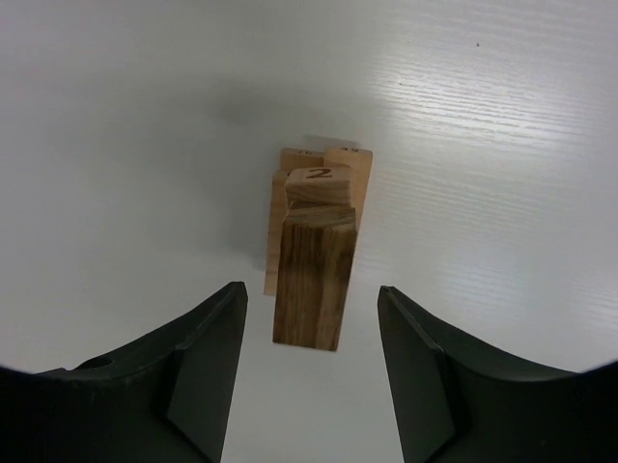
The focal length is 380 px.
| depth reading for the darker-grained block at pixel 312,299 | 6 inches |
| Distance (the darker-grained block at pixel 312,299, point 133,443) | 4 inches |
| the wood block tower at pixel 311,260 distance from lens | 6 inches |
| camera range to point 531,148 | 8 inches |
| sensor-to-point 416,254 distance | 9 inches |
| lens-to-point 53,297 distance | 11 inches |
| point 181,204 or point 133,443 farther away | point 181,204 |
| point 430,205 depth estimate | 9 inches |
